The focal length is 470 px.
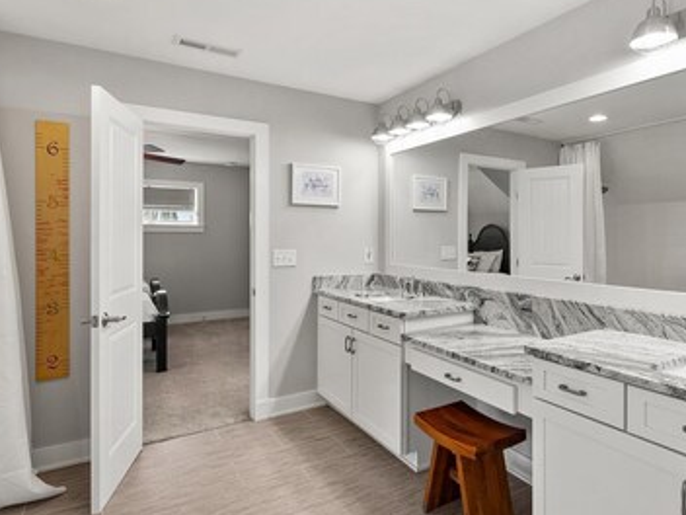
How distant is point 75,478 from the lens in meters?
3.01

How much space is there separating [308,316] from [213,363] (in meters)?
1.92

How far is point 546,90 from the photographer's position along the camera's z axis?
220 cm

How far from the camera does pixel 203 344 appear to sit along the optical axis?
6.19m

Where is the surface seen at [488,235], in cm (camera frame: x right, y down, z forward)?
(91, -14, 270)

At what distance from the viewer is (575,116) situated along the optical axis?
2039 millimetres

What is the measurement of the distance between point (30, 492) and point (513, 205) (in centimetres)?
282

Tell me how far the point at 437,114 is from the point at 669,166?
1.51 m

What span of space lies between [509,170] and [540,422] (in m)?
1.41

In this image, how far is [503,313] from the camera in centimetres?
258

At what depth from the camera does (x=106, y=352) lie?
2618 millimetres

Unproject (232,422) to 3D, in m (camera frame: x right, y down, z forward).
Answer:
(-0.70, 1.15, 3.60)

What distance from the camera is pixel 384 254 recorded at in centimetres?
385

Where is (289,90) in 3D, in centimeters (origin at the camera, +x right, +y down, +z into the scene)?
(-34, -126, 359)

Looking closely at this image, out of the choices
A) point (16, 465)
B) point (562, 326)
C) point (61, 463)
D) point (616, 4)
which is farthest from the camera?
point (61, 463)

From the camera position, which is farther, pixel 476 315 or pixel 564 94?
pixel 476 315

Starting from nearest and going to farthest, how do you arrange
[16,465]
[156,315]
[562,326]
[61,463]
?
[562,326]
[16,465]
[61,463]
[156,315]

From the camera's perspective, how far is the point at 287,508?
246 cm

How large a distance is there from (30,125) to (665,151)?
335 cm

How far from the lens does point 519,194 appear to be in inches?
94.6

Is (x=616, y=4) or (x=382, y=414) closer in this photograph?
(x=616, y=4)

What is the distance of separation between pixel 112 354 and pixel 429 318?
164cm

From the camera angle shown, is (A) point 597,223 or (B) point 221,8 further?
(B) point 221,8
